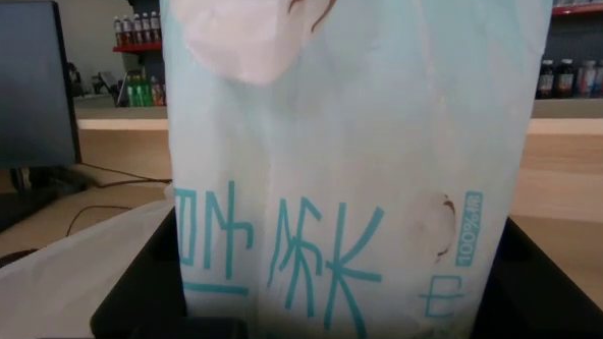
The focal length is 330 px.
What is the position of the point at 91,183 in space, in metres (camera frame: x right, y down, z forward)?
(-0.433, 0.030, 0.691)

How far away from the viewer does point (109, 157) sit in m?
0.655

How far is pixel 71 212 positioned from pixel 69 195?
0.267 feet

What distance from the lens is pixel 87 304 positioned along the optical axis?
255 millimetres

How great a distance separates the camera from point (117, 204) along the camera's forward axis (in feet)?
2.039

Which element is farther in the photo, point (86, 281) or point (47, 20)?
point (47, 20)

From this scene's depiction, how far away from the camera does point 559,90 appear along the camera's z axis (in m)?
1.433

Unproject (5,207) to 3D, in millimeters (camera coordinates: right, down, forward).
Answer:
(-547, 70, 621)

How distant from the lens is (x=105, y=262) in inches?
10.36

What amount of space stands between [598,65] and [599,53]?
13.9cm

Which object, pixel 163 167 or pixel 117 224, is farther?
pixel 163 167

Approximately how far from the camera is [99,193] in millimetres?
665

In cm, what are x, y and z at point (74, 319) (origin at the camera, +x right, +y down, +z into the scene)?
(-16.7, 11.1, 24.6)

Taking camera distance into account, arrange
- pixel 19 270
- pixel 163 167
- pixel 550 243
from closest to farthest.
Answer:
1. pixel 19 270
2. pixel 550 243
3. pixel 163 167

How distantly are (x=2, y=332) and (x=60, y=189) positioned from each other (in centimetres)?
55.3

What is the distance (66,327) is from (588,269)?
48.5cm

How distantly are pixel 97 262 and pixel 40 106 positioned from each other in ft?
1.238

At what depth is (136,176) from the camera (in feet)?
2.143

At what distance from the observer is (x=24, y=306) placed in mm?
216

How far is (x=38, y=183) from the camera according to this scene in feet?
2.305

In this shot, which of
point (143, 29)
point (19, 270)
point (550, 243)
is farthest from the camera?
point (143, 29)

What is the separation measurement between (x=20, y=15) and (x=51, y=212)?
13.03 inches

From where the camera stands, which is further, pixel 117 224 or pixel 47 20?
pixel 47 20
